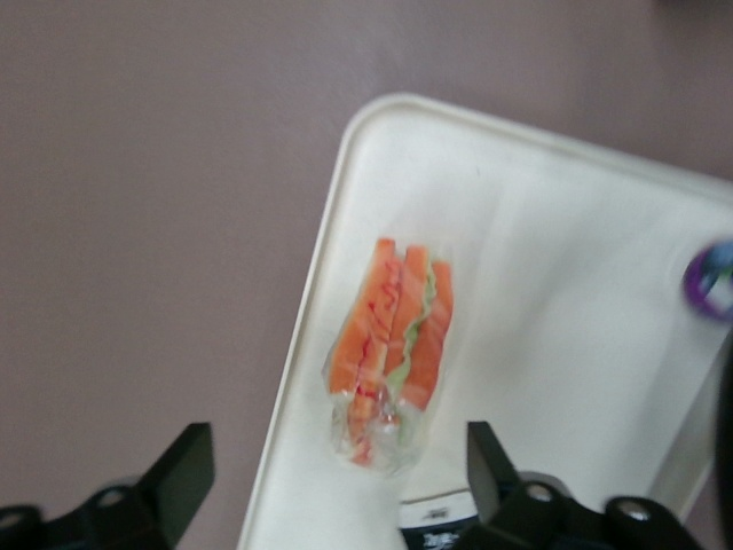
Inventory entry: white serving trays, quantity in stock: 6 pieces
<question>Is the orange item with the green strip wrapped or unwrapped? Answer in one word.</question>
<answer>Wrapped</answer>
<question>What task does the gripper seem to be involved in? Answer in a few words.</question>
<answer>Handling items on a tray</answer>
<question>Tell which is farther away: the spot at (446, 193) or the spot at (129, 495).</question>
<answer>The spot at (446, 193) is more distant.</answer>
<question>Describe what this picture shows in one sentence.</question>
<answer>A black two-fingered gripper is above a white tray holding an orange item with a green strip in clear plastic, a dark and white labelled item and a round purple object.</answer>
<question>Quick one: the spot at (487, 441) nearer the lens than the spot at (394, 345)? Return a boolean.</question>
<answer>true</answer>
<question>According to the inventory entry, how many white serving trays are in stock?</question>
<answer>There are 6 pieces in stock.</answer>
